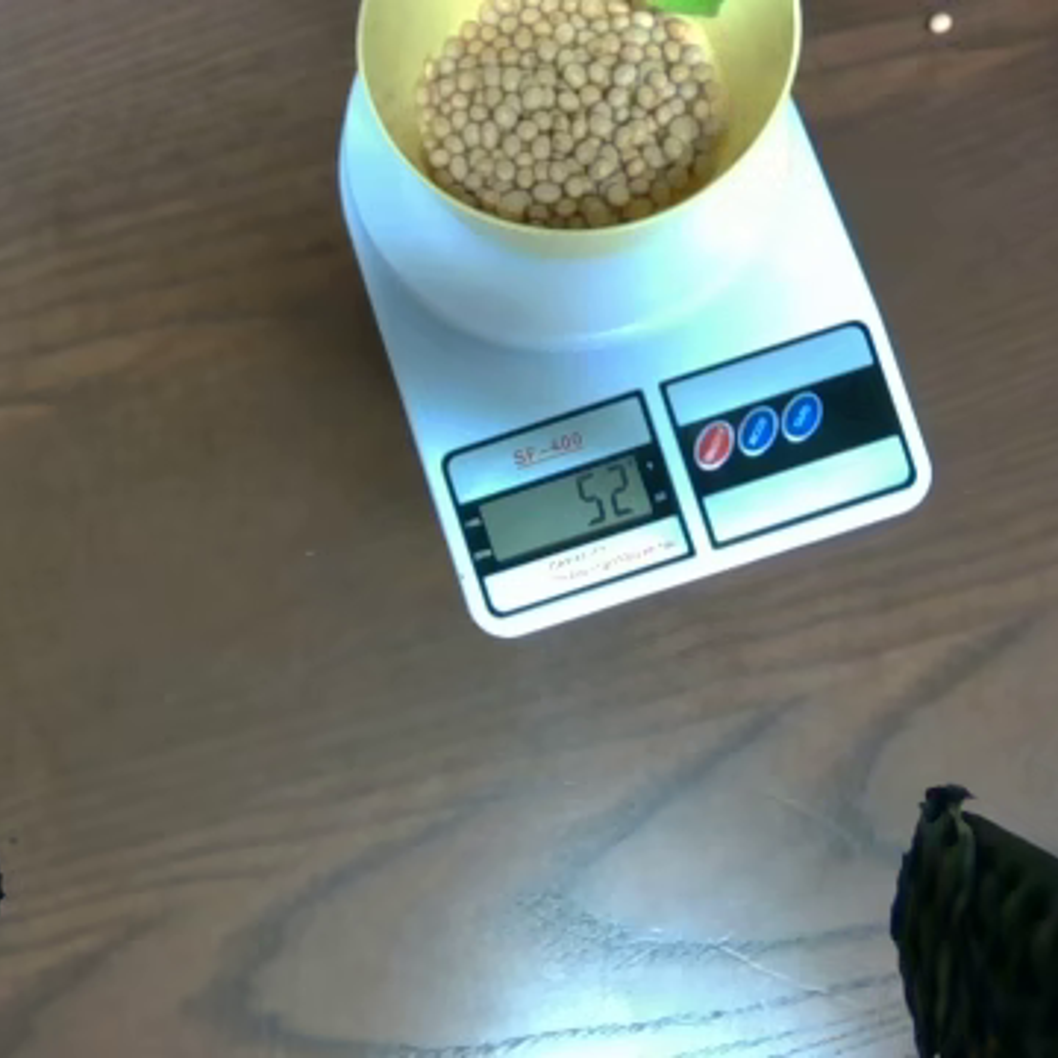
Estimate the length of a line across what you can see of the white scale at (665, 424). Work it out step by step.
True size ≈ 15.0 cm
Edge pixels: (395, 373), (844, 231)
Size in the image = √((844 − 395)² + (373 − 231)²) = 471 px
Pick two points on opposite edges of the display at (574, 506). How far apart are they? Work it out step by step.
True size ≈ 5.1 cm
Edge pixels: (488, 535), (641, 484)
Size in the image = √((641 − 488)² + (535 − 484)²) = 161 px
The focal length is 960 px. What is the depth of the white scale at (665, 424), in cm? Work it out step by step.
Distance from the camera = focal length × true size ÷ size in the image = 960 × 15.0 ÷ 471 = 30.6 cm
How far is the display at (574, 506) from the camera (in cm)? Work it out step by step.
Distance from the camera = focal length × true size ÷ size in the image = 960 × 5.1 ÷ 161 = 30.4 cm
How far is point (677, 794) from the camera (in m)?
0.307
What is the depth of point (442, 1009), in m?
0.304
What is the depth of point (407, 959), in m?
0.308
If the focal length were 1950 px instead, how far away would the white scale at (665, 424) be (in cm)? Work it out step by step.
Distance from the camera = focal length × true size ÷ size in the image = 1950 × 15.0 ÷ 471 = 62.1 cm
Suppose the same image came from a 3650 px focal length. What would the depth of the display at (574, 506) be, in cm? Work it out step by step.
Distance from the camera = focal length × true size ÷ size in the image = 3650 × 5.1 ÷ 161 = 115.6 cm
